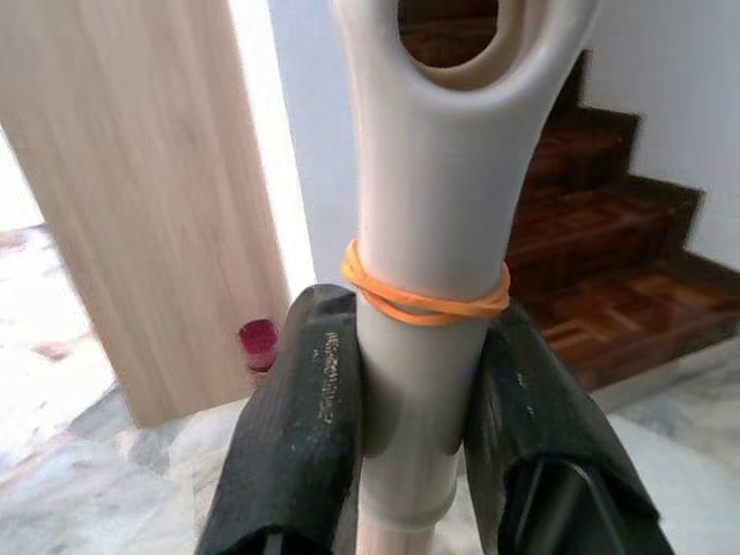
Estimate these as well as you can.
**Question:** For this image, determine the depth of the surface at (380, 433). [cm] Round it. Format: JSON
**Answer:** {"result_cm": 8}

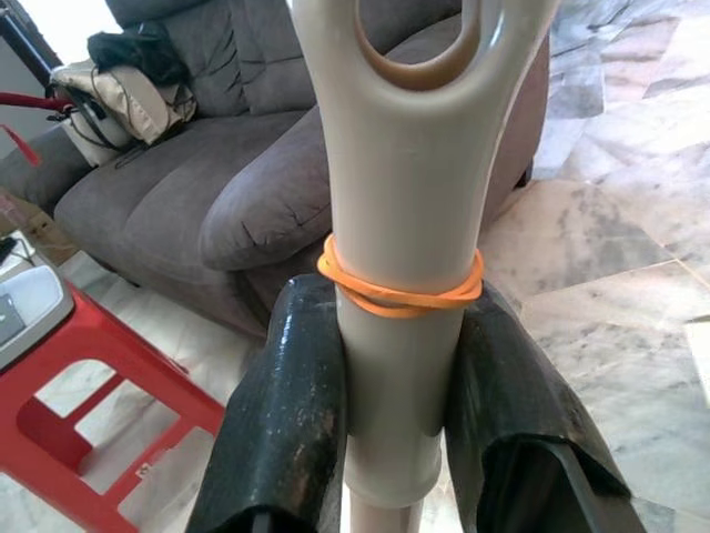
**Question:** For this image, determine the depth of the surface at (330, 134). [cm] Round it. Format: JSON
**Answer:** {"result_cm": 6}

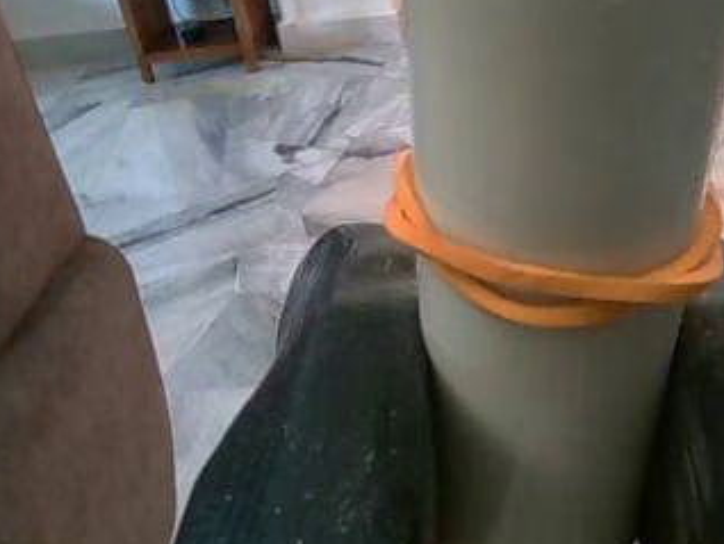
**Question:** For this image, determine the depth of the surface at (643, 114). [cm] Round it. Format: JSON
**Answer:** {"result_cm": 6}

